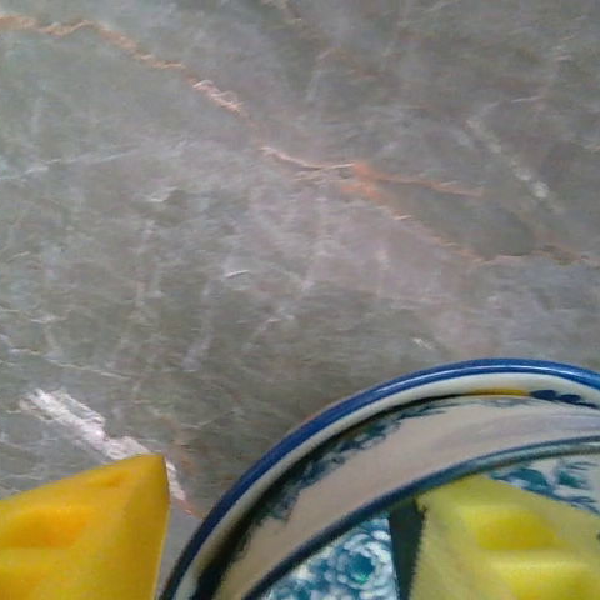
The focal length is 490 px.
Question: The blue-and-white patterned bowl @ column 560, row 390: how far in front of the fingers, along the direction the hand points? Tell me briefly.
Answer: 2.7 cm more.

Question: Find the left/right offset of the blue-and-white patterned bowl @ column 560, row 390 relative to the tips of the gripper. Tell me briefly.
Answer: It's 6.6 cm right.

